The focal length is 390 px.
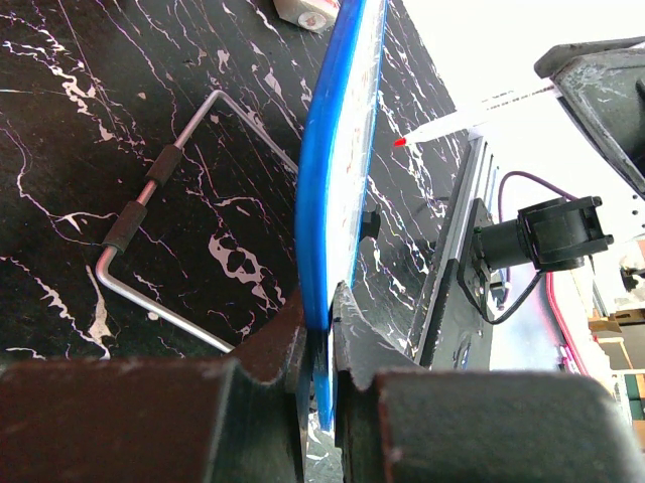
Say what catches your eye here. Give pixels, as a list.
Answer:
- flat white whiteboard (342, 171)

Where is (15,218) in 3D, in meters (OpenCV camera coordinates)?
(-0.131, -0.011, 0.165)

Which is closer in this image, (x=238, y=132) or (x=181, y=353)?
(x=181, y=353)

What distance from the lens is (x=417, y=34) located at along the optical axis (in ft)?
2.062

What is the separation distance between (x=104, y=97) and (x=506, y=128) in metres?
0.739

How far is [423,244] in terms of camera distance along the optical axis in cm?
45.4

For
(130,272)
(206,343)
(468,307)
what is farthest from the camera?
(468,307)

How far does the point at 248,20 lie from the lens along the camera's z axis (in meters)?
0.316

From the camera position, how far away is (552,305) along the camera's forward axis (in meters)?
0.824

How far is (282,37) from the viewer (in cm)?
34.6

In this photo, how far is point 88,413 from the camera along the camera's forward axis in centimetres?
3.2

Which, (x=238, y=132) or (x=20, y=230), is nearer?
(x=20, y=230)

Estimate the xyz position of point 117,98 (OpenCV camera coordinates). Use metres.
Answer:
(-0.113, -0.081, 0.213)

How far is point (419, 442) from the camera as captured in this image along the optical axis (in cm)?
3.3

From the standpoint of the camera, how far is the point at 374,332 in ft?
0.341

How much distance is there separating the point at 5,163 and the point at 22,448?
0.185 metres

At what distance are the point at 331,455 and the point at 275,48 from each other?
1.056 ft

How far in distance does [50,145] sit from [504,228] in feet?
1.686
